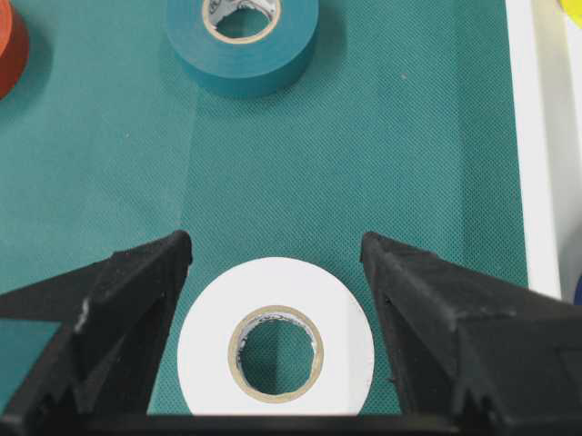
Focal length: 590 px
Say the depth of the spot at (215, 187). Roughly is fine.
27 cm
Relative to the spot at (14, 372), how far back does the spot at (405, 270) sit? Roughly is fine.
4 cm
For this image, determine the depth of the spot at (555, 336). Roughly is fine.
8 cm
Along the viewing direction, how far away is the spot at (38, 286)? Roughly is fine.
10 cm
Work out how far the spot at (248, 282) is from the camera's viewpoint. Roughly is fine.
23 cm
